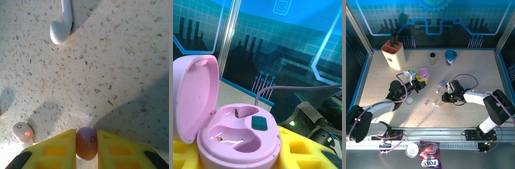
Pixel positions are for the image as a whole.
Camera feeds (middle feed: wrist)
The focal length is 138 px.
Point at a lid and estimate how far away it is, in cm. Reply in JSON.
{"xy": [190, 97], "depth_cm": 6.9}
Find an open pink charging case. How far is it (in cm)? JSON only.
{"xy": [239, 140], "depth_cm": 6.6}
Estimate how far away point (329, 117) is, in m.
0.246
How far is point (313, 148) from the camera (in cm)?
6.1
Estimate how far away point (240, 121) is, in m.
0.075
